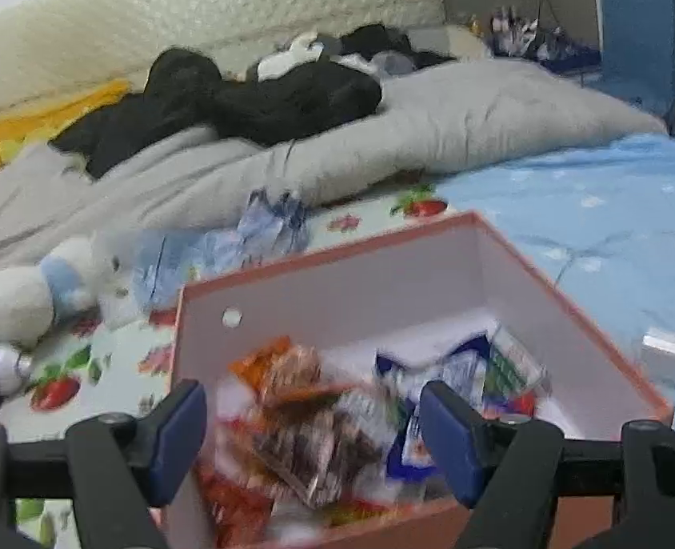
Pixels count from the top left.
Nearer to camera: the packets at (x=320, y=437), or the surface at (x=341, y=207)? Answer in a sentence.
Checking the packets at (x=320, y=437) against the surface at (x=341, y=207), the one with less depth is the packets at (x=320, y=437).
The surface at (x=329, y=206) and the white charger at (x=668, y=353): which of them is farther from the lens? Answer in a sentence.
As for the surface at (x=329, y=206) and the white charger at (x=668, y=353), the farther away is the surface at (x=329, y=206).
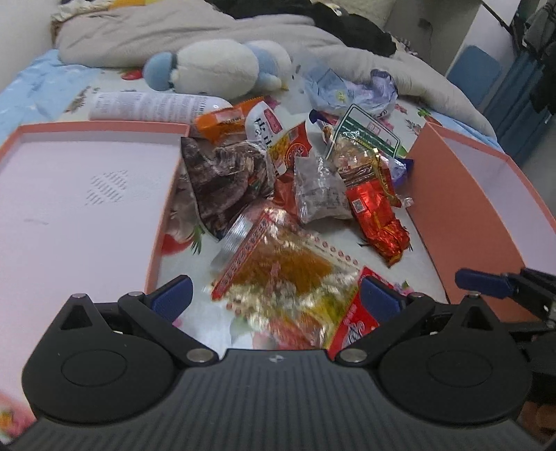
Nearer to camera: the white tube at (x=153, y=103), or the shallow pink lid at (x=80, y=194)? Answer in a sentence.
Checking the white tube at (x=153, y=103) against the shallow pink lid at (x=80, y=194), the one with less depth is the shallow pink lid.
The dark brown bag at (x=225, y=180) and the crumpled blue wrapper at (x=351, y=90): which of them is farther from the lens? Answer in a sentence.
As for the dark brown bag at (x=225, y=180) and the crumpled blue wrapper at (x=351, y=90), the farther away is the crumpled blue wrapper.
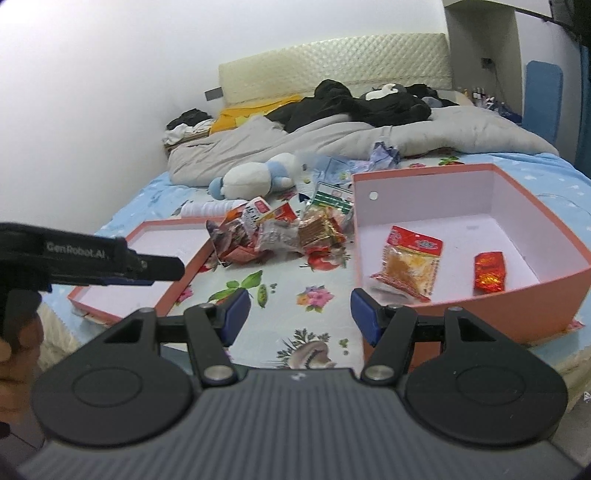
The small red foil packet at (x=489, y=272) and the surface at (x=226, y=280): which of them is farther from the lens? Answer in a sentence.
As for the small red foil packet at (x=489, y=272) and the surface at (x=226, y=280), the farther away is the surface at (x=226, y=280).
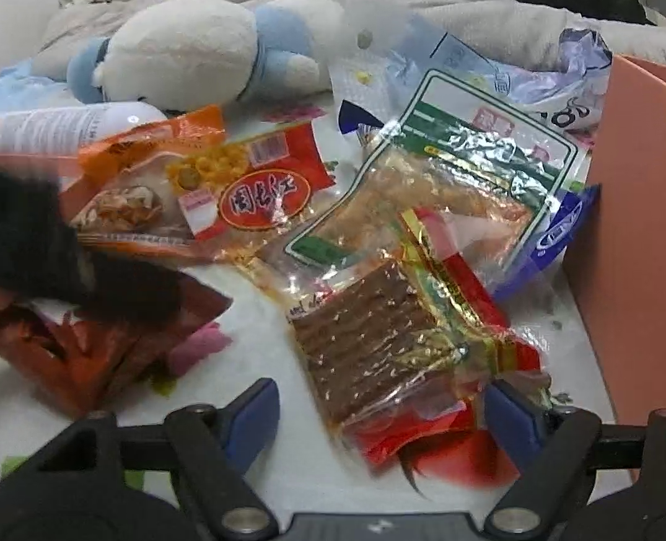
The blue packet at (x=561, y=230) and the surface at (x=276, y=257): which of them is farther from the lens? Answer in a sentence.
As for the blue packet at (x=561, y=230) and the surface at (x=276, y=257), the farther away is the surface at (x=276, y=257).
